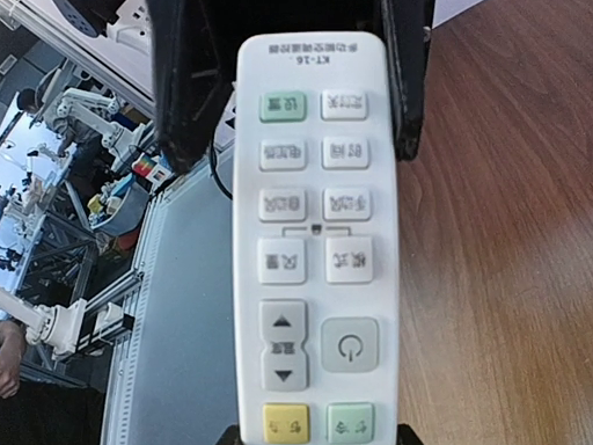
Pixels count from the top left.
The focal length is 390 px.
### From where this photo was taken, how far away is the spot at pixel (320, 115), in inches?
approximately 3.0 in

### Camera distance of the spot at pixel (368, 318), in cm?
approximately 7.3 cm

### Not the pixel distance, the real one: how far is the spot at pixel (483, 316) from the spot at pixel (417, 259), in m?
approximately 0.095 m

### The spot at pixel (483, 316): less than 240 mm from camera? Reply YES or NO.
NO

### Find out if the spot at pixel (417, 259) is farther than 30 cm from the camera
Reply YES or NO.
YES

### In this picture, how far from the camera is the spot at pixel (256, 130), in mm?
approximately 76 mm

